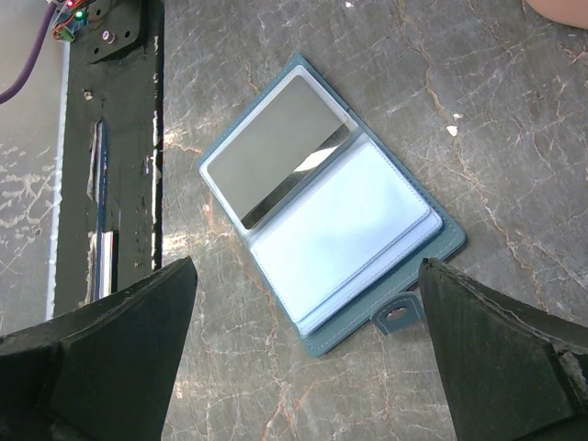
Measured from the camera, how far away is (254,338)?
242 mm

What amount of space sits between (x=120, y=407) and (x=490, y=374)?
0.283 ft

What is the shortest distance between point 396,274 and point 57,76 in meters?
0.385

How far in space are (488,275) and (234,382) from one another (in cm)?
16.0

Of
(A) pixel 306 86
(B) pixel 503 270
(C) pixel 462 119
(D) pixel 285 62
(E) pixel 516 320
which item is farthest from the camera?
(D) pixel 285 62

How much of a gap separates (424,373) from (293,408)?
78 millimetres

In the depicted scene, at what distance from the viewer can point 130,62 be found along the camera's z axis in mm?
347

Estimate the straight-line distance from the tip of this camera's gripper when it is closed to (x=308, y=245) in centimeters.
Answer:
7.2

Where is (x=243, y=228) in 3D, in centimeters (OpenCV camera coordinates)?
(-3.1, 0.5, 24.5)

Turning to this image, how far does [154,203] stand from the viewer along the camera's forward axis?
30.5cm

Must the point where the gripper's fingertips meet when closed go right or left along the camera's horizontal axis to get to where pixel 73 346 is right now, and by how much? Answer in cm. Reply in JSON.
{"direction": "left", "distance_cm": 4.6}

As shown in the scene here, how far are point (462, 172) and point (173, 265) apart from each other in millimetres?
146

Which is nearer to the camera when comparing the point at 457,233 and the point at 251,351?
the point at 457,233

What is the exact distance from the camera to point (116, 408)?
0.091m

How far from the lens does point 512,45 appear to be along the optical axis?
195 millimetres

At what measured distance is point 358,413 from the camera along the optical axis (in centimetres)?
20.3

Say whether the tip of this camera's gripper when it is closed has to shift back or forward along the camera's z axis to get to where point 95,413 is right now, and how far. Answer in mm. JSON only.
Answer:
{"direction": "back", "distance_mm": 67}

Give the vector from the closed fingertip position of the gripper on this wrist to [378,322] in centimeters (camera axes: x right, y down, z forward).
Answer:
(3.7, 3.2, 4.2)

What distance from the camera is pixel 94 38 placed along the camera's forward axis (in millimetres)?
364

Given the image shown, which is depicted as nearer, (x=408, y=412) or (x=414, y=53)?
(x=408, y=412)

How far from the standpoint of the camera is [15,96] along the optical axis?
1.423ft

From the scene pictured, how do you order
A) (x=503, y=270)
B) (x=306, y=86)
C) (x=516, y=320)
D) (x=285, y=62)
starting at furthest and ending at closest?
(x=285, y=62) → (x=306, y=86) → (x=503, y=270) → (x=516, y=320)

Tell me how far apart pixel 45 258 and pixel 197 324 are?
0.598ft

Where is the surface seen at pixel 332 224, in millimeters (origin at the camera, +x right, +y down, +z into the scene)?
(21, 2, 216)

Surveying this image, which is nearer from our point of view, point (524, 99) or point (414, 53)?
point (524, 99)

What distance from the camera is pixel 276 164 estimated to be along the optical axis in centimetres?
23.9

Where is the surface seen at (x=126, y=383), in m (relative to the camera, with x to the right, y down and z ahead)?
(-0.040, 0.039, 0.096)
